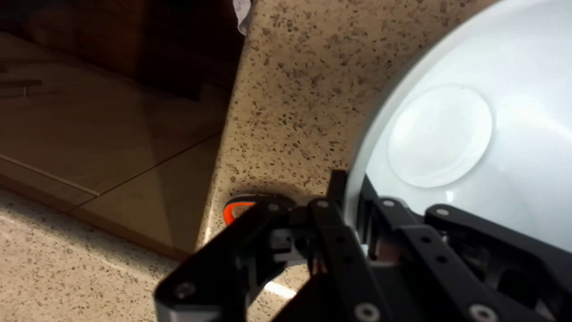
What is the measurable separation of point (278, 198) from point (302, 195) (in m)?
0.020

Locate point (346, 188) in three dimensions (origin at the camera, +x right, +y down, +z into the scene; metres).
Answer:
(0.025, 0.012, 0.143)

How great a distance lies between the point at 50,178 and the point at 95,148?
12.8 centimetres

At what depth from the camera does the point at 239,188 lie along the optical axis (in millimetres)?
282

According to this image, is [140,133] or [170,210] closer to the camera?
[170,210]

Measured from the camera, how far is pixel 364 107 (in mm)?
242

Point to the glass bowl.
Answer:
[527, 157]

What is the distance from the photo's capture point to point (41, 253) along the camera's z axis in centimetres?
35.1

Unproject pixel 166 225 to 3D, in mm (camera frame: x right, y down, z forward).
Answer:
(-161, 84, 432)

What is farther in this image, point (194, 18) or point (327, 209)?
point (194, 18)

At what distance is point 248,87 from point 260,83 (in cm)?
1.0

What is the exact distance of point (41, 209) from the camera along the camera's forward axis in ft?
1.169

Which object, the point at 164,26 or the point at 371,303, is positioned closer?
the point at 371,303

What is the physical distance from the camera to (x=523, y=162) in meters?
0.192

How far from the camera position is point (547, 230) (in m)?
0.193

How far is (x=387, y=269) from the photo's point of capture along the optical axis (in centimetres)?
9.6

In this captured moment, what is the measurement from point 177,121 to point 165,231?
0.478 metres

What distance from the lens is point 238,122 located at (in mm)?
265
